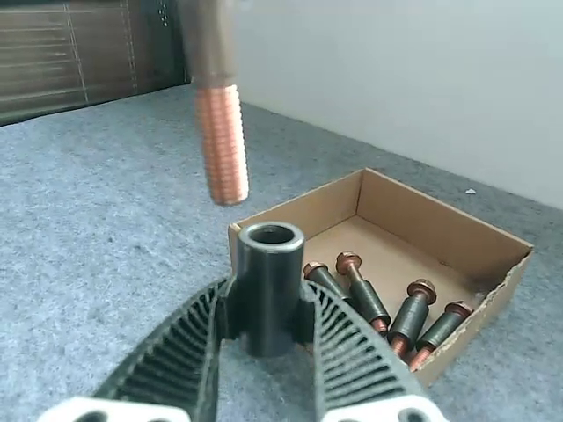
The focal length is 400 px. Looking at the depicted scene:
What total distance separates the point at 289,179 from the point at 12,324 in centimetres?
28.6

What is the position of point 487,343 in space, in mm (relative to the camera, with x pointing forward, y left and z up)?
(268, -132, -89)

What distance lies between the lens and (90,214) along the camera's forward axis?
14.97 inches

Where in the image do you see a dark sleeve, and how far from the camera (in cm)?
(270, 285), 10.3 cm

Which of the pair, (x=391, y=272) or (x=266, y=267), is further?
(x=391, y=272)

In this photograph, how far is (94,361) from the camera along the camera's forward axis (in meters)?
0.246

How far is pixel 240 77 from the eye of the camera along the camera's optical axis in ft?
2.163

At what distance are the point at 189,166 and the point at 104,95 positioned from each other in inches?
11.64

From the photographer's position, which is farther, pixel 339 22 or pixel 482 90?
pixel 339 22

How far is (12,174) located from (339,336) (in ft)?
1.569

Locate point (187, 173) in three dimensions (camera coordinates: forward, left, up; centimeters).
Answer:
(45.8, 11.9, 4.4)

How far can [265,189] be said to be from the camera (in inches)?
17.06

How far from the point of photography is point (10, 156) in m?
0.479

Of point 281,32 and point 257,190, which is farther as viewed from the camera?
point 281,32

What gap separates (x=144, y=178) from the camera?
44.4 centimetres

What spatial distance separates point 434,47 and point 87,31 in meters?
0.499

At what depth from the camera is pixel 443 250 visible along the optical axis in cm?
32.8

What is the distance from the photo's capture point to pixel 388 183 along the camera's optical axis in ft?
1.139
